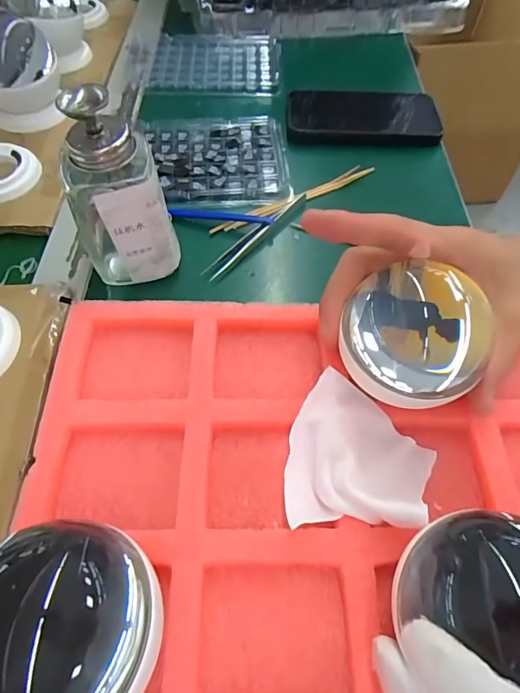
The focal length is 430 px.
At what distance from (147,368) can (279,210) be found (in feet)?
0.577

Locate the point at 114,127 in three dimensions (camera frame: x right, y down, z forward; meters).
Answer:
(-0.083, -0.125, 0.243)

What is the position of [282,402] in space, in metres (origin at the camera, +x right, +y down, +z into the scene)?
(0.013, 0.032, 0.242)

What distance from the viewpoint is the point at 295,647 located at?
188 mm

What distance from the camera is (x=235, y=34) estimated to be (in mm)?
512

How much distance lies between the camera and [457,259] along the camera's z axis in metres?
0.228

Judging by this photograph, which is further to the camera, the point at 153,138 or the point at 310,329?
the point at 153,138

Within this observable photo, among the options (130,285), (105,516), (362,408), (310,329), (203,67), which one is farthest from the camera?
(203,67)

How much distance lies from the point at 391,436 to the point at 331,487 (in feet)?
0.152

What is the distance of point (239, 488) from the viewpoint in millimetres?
223

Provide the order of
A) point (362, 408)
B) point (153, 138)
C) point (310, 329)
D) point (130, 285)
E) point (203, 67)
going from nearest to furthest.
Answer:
point (362, 408), point (310, 329), point (130, 285), point (153, 138), point (203, 67)

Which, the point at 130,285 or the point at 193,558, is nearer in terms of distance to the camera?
the point at 193,558

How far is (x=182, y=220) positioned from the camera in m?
0.352

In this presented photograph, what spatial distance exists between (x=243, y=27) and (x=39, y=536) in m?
0.578

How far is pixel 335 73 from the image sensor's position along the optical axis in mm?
558

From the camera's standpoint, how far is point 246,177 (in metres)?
0.370

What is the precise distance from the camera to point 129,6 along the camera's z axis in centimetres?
55.6

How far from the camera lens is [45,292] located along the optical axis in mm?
292

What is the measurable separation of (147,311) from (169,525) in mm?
128

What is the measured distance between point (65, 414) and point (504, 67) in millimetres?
1351

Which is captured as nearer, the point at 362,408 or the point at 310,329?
the point at 362,408

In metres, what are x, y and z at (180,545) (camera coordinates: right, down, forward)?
(-0.038, 0.094, 0.201)

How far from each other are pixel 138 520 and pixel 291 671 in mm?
96
